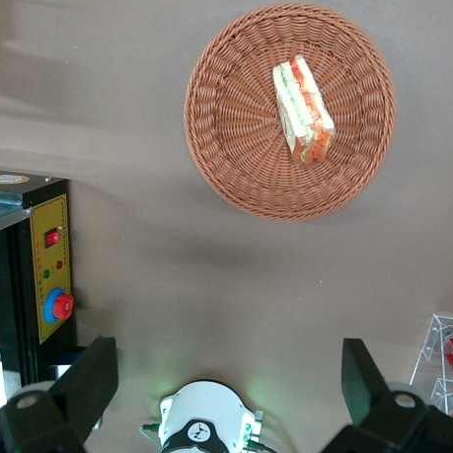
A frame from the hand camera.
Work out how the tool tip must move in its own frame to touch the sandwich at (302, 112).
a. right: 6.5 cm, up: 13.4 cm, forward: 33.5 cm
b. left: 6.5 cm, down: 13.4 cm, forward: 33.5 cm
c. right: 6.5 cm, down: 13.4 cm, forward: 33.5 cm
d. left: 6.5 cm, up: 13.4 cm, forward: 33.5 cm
a
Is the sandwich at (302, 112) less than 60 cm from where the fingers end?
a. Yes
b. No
a
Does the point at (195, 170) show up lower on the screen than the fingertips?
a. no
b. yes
a
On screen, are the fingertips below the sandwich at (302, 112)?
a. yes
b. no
a
